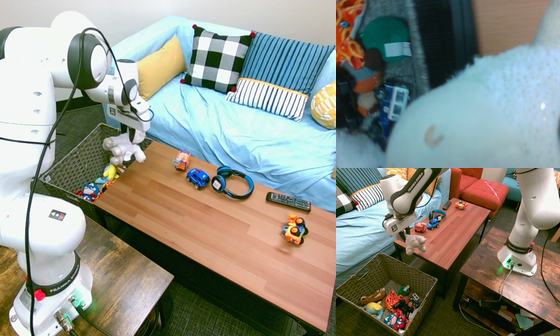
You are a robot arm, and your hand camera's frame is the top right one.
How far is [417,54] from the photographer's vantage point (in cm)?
42.5

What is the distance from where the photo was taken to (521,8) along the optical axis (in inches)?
10.76

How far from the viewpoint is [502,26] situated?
274mm

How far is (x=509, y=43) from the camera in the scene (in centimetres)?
27.5

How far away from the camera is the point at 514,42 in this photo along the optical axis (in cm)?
27.5

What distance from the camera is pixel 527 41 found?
0.27 m

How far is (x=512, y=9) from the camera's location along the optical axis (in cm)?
27.3

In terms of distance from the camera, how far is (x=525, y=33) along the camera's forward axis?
0.899ft
